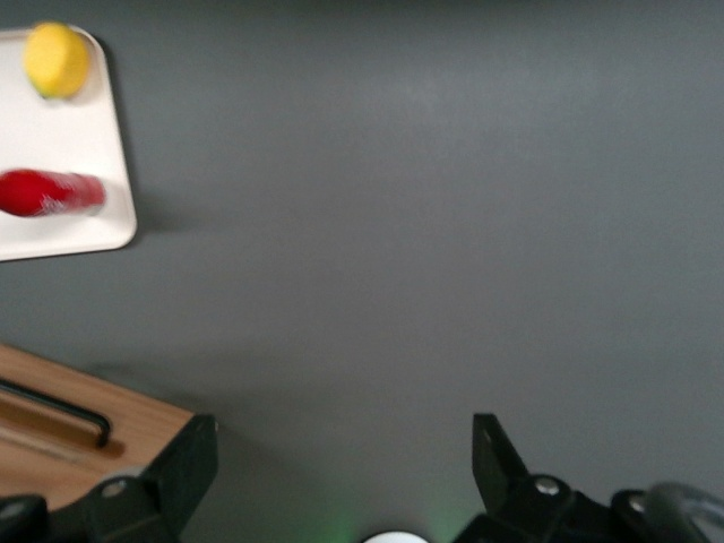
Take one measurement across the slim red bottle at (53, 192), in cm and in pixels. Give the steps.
Actual size ≈ 4.4 cm
Edge pixels: (53, 172), (53, 214)
Size in pixels = 214 − 172 = 42 px
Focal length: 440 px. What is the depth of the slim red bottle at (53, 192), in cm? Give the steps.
Depth = focal length × actual size / size in pixels = 440 × 4.4 / 42 = 46.1 cm
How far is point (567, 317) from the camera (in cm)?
62.0
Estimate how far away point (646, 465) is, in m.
0.664
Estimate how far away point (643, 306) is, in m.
0.624
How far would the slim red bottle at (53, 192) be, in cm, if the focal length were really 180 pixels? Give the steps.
Depth = focal length × actual size / size in pixels = 180 × 4.4 / 42 = 18.9 cm
